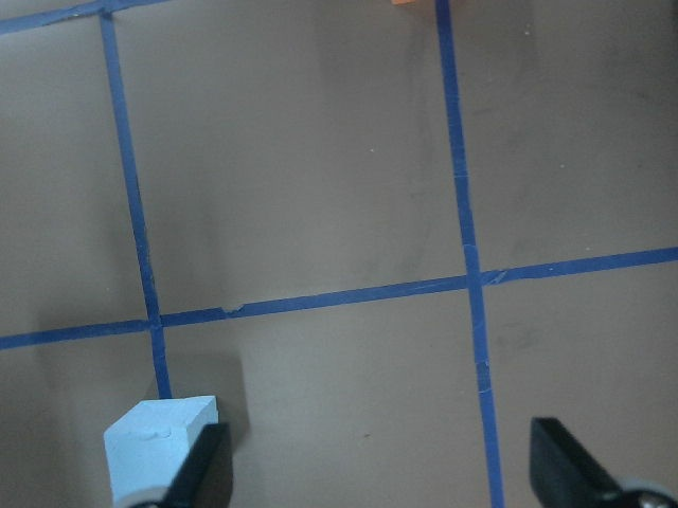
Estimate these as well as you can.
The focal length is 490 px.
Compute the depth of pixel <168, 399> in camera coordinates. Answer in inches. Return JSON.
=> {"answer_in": 15.1}
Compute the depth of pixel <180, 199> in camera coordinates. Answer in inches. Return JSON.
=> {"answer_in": 14.6}
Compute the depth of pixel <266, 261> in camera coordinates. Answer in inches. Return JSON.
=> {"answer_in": 14.6}
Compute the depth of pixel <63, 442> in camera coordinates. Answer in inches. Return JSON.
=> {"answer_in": 15.7}
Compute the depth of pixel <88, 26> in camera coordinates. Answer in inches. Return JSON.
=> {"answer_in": 14.3}
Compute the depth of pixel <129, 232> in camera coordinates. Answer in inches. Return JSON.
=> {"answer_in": 14.8}
